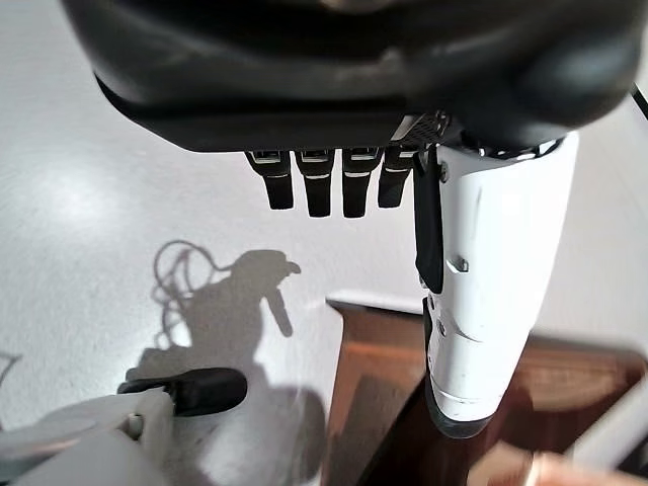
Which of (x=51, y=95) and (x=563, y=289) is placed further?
(x=563, y=289)

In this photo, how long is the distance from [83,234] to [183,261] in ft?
0.493

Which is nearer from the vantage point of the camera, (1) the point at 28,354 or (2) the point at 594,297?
(1) the point at 28,354

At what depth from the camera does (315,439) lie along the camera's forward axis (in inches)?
20.63

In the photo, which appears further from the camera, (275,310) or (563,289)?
(563,289)

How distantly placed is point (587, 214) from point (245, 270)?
0.920 m

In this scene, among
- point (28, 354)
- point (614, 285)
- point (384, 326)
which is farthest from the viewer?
point (614, 285)

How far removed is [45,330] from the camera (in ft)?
1.502

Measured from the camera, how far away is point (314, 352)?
563 mm

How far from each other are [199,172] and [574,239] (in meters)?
0.913

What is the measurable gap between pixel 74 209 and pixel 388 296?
54.9cm

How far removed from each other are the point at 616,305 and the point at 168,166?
1.082m

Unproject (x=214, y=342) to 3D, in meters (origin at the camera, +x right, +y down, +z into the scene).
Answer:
(-0.187, 0.165, 0.519)

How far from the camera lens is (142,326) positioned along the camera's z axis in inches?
19.49

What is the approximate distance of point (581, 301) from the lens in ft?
2.610

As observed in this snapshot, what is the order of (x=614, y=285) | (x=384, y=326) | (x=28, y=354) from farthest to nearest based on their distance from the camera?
(x=614, y=285)
(x=384, y=326)
(x=28, y=354)

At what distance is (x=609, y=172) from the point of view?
0.978 metres

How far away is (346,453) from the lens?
533mm

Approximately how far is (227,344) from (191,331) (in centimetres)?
5.8

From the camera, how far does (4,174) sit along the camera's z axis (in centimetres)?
49.4

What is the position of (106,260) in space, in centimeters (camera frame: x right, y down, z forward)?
(-34.7, 3.4, 50.5)

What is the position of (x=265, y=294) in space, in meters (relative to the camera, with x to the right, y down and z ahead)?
(-0.115, 0.096, 0.565)

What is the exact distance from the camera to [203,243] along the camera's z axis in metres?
0.555
